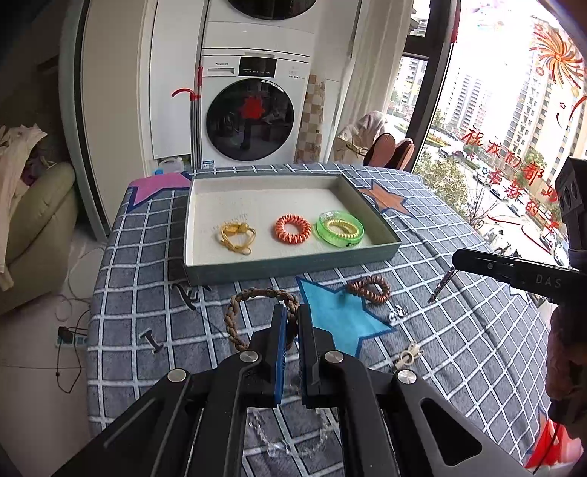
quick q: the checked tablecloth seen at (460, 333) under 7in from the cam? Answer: nope
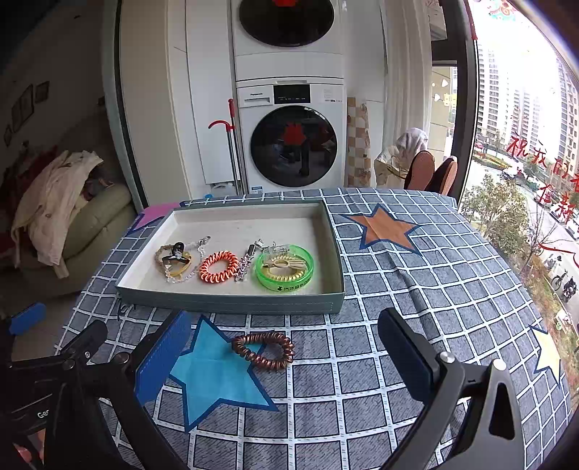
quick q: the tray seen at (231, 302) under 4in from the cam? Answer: nope
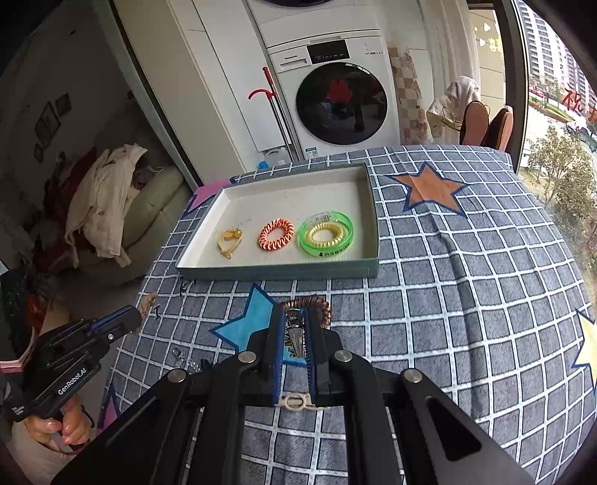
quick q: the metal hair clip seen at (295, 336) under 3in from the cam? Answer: nope
